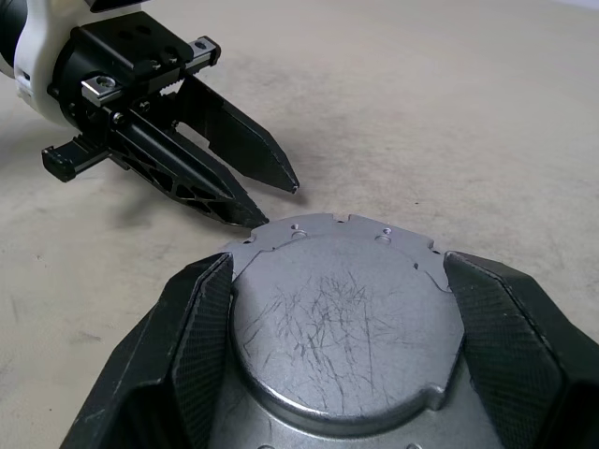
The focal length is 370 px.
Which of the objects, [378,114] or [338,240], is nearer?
[338,240]

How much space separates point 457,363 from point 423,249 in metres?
0.04

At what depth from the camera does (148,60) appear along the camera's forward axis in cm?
13.8

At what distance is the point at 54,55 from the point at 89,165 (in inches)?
1.61

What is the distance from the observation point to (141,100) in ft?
0.47

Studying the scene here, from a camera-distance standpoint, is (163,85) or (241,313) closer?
(241,313)

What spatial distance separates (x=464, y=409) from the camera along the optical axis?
76mm

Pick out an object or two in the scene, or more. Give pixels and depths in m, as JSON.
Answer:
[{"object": "lid", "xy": [347, 318], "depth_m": 0.088}]

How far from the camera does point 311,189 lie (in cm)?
18.7

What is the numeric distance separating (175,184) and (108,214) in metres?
0.05

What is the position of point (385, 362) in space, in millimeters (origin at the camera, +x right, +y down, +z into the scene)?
(19, 30, 79)

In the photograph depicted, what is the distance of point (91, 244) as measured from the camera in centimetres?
15.9

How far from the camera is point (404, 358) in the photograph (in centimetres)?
8.0

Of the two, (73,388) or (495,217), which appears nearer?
(73,388)

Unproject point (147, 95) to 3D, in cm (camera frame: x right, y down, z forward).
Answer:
(-5.9, -5.1, 14.5)

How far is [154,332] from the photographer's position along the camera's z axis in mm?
65

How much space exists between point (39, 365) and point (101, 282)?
35mm

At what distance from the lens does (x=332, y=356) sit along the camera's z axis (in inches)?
3.19
